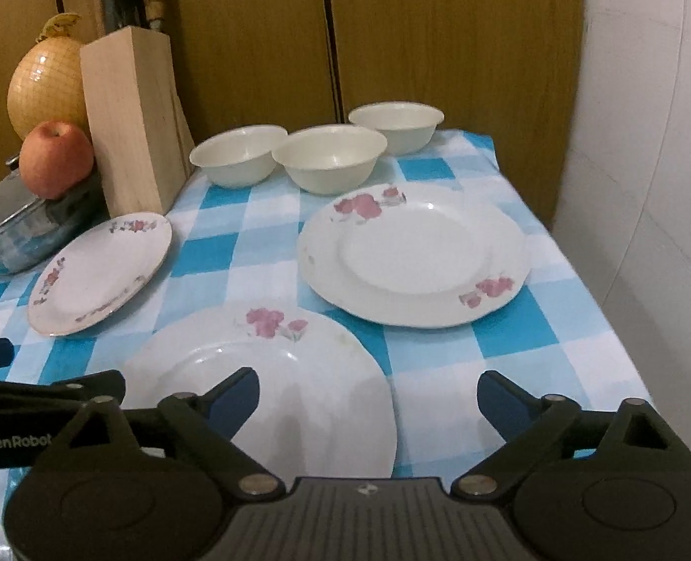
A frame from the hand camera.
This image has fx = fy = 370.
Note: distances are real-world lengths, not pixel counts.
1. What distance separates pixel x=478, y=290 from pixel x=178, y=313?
It's about 220 mm.
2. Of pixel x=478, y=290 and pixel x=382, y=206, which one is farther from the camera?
My answer is pixel x=382, y=206.
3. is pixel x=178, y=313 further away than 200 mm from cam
yes
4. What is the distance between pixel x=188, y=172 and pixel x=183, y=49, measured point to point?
About 175 mm, straight-line.
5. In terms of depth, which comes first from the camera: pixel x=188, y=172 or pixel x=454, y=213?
Pixel x=454, y=213 sits closer.
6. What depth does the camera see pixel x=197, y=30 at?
386 mm, roughly.
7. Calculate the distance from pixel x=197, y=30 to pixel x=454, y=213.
roughly 405 mm
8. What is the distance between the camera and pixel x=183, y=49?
Maybe 400 mm.
